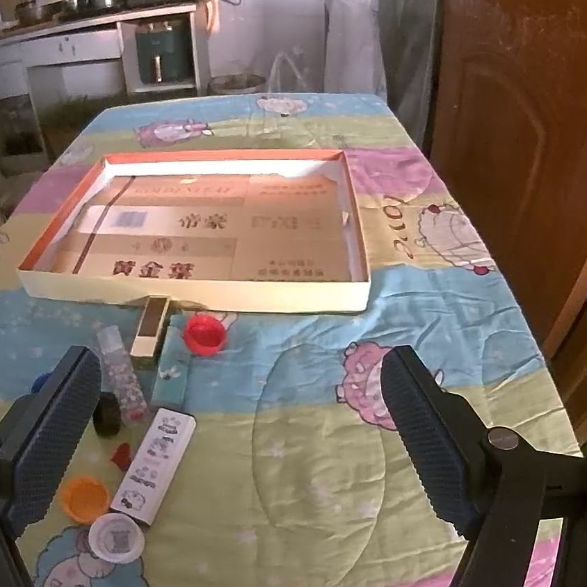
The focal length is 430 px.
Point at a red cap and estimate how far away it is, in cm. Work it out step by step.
Position in the image: (203, 332)
Opposite edges: (185, 325), (223, 344)
Span in the image = sqrt((223 - 185)^2 + (344 - 325)^2) = 42 px
Actual span: about 3.1 cm
Depth = focal length * actual span / span in the image = 430 * 3.1 / 42 = 31.7 cm
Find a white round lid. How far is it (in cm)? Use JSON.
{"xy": [114, 533], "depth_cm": 19.6}
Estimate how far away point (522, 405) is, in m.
0.238
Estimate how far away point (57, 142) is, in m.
1.995
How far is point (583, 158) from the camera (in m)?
0.487
